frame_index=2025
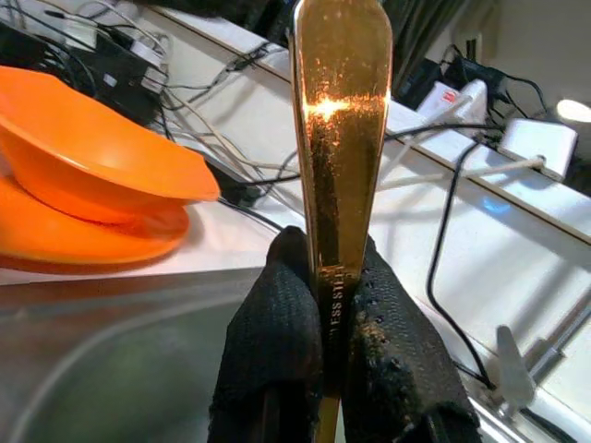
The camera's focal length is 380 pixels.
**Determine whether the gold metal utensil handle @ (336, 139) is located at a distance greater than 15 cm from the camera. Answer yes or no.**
no

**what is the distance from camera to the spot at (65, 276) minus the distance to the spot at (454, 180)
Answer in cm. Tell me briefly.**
Close to -17.8 cm.

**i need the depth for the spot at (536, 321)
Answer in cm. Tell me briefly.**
Around 42.9 cm.

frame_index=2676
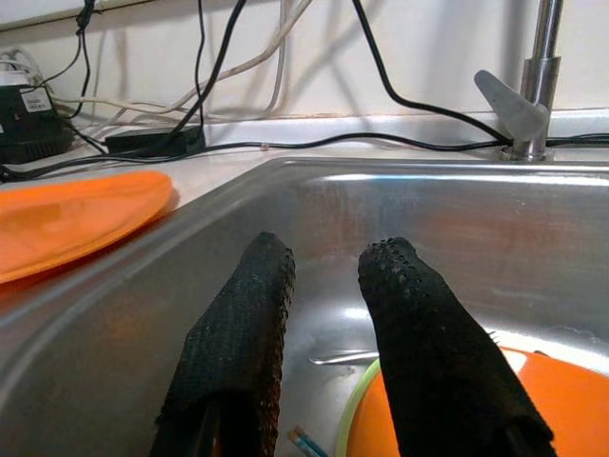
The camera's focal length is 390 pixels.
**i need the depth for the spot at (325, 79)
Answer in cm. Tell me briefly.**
Roughly 47.6 cm.

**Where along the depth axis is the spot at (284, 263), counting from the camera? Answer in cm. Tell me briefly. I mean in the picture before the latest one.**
Depth: 7.3 cm.

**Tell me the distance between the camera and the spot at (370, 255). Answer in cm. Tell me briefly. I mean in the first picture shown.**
Approximately 7.7 cm.

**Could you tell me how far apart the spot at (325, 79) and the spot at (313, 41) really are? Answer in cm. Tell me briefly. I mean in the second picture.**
~4.6 cm

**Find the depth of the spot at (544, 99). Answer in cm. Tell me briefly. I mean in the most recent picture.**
33.3 cm or so.

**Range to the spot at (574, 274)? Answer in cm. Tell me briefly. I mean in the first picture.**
Estimated at 41.6 cm.

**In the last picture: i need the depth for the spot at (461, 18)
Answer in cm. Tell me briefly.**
About 39.2 cm.

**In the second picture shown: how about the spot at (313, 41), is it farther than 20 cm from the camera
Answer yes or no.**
yes

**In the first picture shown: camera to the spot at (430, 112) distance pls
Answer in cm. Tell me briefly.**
I'd say 53.4 cm.

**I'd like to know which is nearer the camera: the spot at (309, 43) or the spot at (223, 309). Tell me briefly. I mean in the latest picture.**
The spot at (223, 309), I think.

